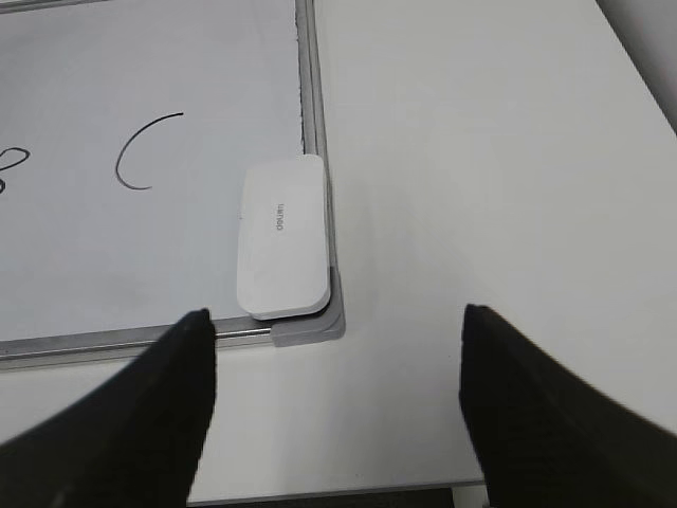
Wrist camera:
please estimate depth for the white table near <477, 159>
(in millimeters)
That's 434 millimeters.
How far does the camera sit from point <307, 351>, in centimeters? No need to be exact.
I'd estimate 36 centimeters.
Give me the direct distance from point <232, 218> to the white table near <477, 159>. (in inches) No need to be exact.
Looks like 8 inches.
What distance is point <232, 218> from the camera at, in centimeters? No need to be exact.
Roughly 42 centimeters.
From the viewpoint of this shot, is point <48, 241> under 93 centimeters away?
Yes.
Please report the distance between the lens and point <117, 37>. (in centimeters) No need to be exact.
I'd say 57 centimeters.
